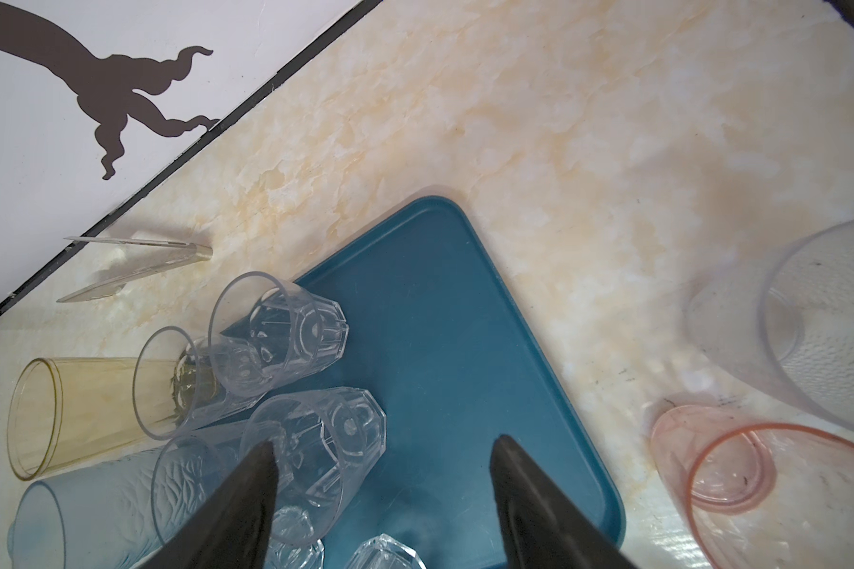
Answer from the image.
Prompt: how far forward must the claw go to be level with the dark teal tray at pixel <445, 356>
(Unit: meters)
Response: Looks like 0.144 meters.

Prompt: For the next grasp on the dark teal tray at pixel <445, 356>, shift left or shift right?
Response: Right.

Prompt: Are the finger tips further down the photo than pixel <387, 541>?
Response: No.

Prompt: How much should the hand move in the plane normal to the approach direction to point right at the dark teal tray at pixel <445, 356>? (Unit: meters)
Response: Shift 0.054 meters right and 0.089 meters down.

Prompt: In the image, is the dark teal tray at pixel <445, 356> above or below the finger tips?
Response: The dark teal tray at pixel <445, 356> appears above the finger tips in the image.

